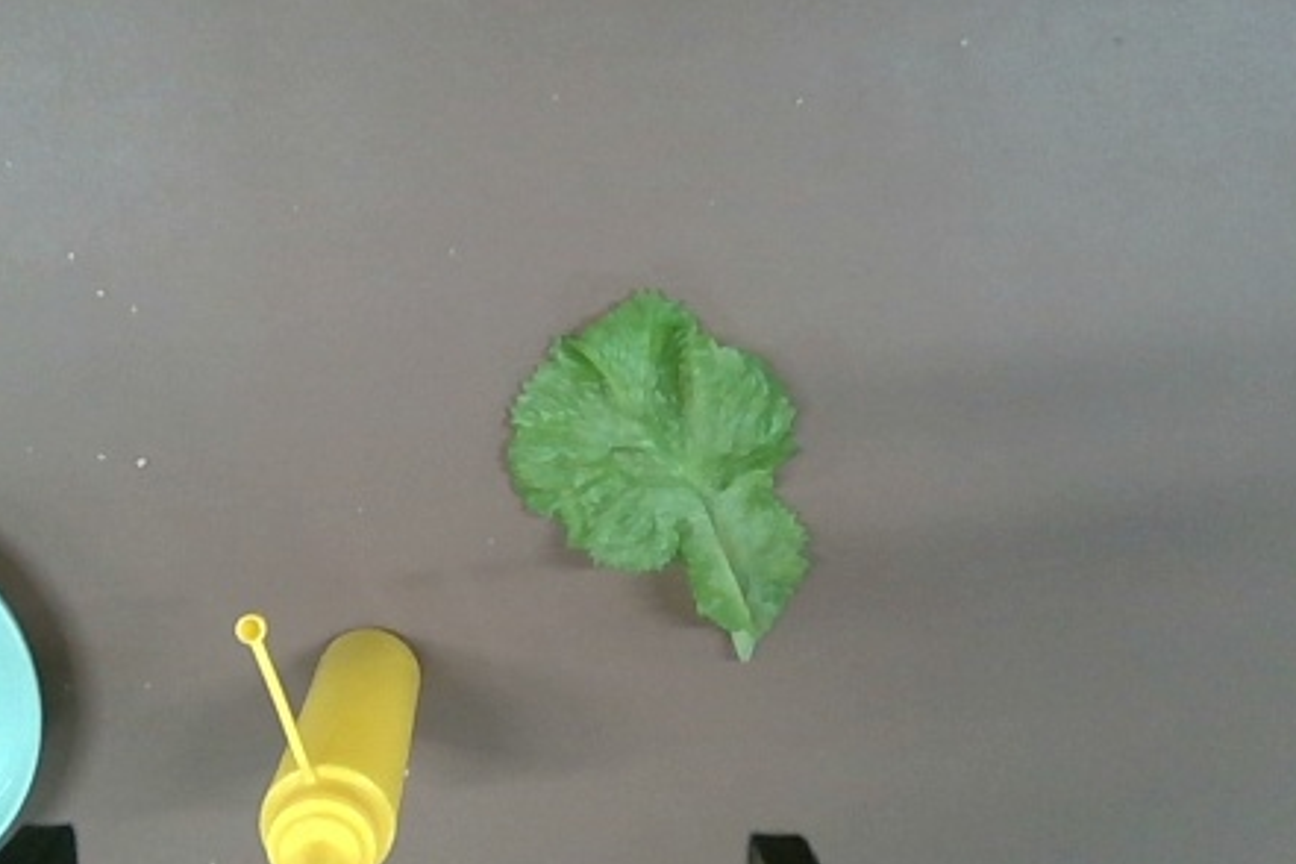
Operator: If the image were rotated 180 degrees, which side of the yellow plastic squeeze bottle at (x=330, y=809) would the lettuce leaf at (x=650, y=427) be on, left or right?
(1) right (2) left
Robot: (2)
Operator: Cropping in from just one edge, from which edge, top or bottom, would the yellow plastic squeeze bottle at (x=330, y=809) survive longer than the lettuce leaf at (x=650, y=427)?
(1) bottom (2) top
Robot: (2)
Operator: For a vector drawn from the lettuce leaf at (x=650, y=427) to the yellow plastic squeeze bottle at (x=330, y=809) in image coordinates, does its horizontal component point right or left?
(1) left (2) right
Robot: (1)
